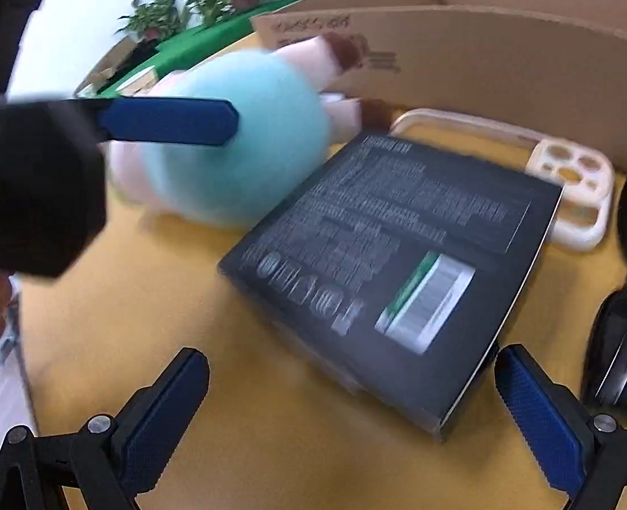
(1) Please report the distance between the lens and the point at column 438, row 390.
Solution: 3.1 in.
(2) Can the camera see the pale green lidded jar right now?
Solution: Nope
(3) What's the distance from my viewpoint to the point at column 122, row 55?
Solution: 46.0 in.
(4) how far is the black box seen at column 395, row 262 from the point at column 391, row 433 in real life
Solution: My estimate is 2.4 in.
